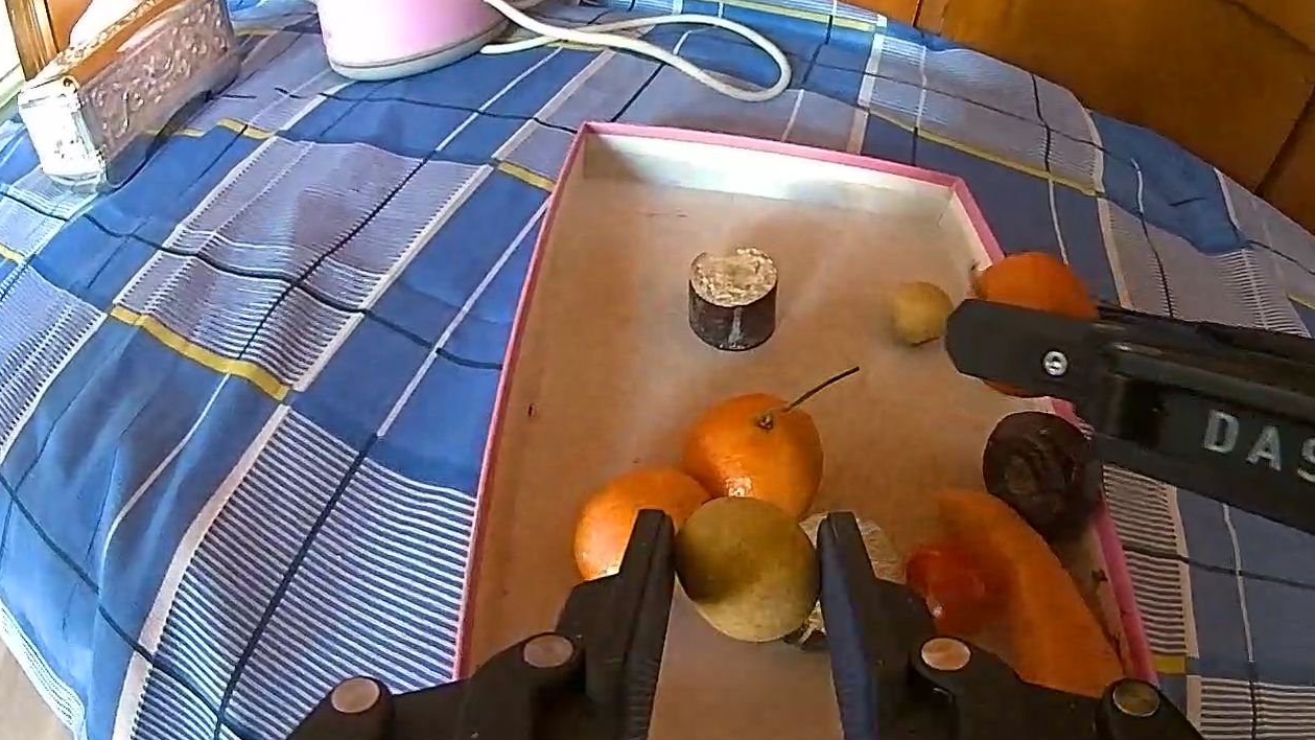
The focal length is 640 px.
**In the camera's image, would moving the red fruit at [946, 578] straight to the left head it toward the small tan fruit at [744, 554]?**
Yes.

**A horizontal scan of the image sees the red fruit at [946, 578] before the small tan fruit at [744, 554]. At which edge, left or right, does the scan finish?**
Left.

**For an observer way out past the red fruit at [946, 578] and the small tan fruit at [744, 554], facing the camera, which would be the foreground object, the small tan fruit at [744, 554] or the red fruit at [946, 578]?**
The red fruit.

